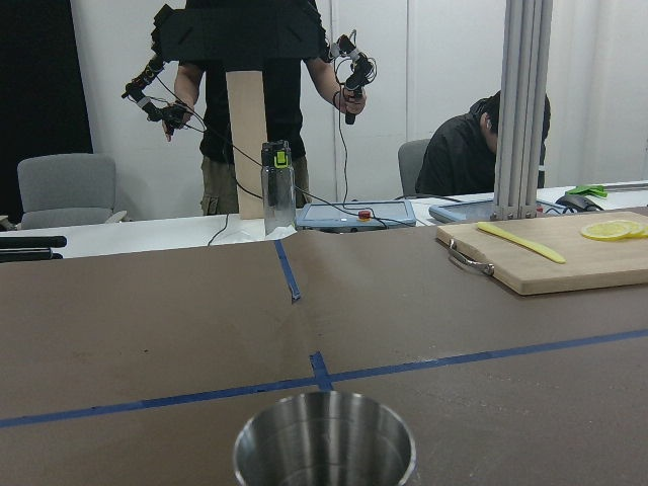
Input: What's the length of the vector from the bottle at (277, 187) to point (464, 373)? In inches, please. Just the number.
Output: 26.5
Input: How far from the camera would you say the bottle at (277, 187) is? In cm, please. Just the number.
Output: 96.8
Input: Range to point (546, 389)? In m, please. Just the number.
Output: 0.340
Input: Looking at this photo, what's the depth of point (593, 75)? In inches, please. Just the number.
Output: 98.7
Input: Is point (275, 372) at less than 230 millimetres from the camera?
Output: Nope.
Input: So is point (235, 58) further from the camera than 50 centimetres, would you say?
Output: Yep.
